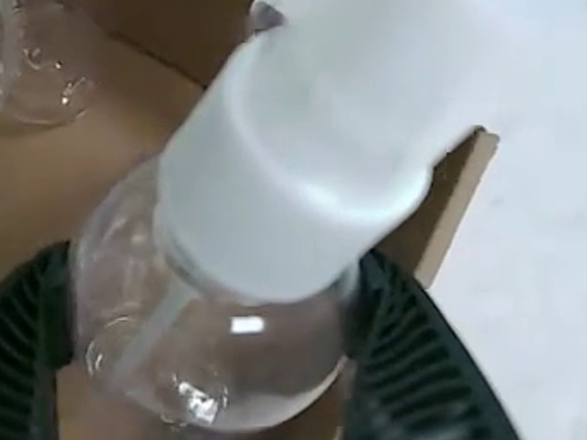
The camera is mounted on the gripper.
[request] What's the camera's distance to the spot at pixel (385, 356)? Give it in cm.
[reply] Somewhere near 11.2 centimetres.
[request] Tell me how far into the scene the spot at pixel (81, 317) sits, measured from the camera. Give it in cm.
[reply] Roughly 12.3 centimetres.
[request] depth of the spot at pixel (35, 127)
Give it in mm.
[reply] Estimated at 214 millimetres.
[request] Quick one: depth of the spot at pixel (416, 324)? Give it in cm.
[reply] Maybe 11.9 centimetres.
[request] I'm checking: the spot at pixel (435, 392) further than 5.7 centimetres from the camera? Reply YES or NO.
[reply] YES.
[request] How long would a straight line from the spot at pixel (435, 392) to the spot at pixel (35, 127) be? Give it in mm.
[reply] About 151 millimetres.
